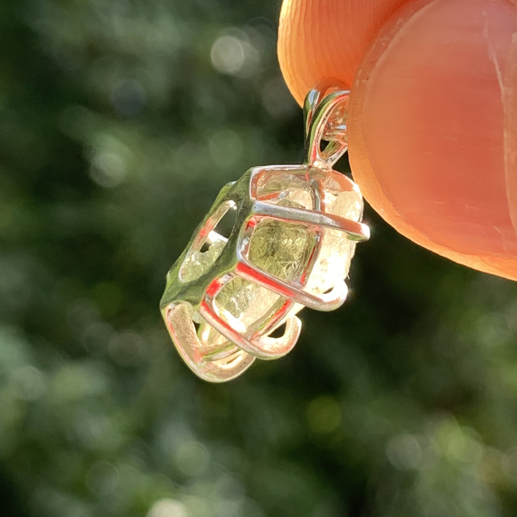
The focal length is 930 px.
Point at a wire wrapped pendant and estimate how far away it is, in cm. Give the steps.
Pixel: (268, 255)
Opposite edges: (193, 371), (348, 92)
Apparent span = √((348 - 193)² + (371 - 92)²) = 319 px
Actual span ≈ 1.8 cm
Depth = focal length · actual span / apparent span = 930 · 1.8 / 319 = 5.2 cm
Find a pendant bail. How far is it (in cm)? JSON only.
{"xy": [325, 126], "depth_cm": 5.4}
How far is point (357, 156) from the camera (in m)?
0.05
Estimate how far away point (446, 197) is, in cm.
4.8
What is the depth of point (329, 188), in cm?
5.4
